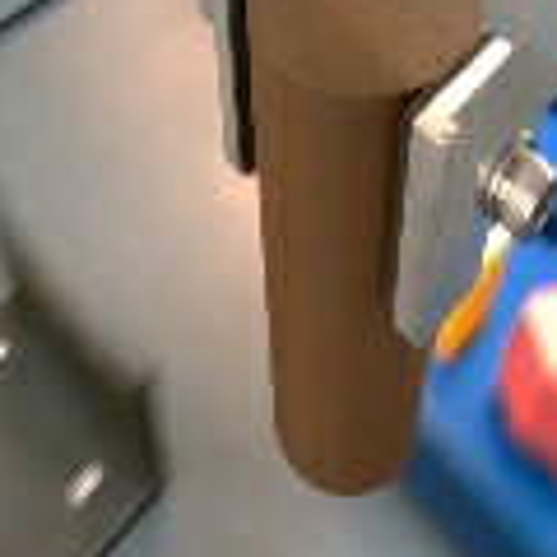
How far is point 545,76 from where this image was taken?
106 mm

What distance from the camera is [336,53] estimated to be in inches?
4.56

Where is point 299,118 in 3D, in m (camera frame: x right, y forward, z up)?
(0.004, 0.118, 0.019)

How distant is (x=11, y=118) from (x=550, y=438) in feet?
1.145

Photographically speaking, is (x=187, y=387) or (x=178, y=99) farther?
(x=178, y=99)

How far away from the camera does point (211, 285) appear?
0.409 meters

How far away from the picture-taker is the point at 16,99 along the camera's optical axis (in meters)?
0.470

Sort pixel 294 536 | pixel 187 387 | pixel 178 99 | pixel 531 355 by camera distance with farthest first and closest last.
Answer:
1. pixel 178 99
2. pixel 187 387
3. pixel 294 536
4. pixel 531 355

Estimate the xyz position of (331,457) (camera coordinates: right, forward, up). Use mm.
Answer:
(13, 178, -33)

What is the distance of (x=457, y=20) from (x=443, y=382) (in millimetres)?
220

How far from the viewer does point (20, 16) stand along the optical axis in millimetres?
506

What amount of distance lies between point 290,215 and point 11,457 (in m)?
0.262

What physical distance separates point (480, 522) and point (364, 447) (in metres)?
0.164

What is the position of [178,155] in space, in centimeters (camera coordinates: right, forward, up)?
(-6.1, 45.3, 5.6)

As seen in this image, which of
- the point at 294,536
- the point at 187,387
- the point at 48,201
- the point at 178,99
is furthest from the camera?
the point at 178,99

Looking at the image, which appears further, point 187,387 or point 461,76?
point 187,387

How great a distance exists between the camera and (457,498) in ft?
1.051

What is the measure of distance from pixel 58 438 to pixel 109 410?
3.3 cm

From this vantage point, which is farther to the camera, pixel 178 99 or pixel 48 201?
pixel 178 99

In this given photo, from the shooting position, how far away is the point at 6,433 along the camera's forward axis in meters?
0.355

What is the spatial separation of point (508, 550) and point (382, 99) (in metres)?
0.238

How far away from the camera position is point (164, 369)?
1.254ft

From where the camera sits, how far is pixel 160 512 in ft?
1.133
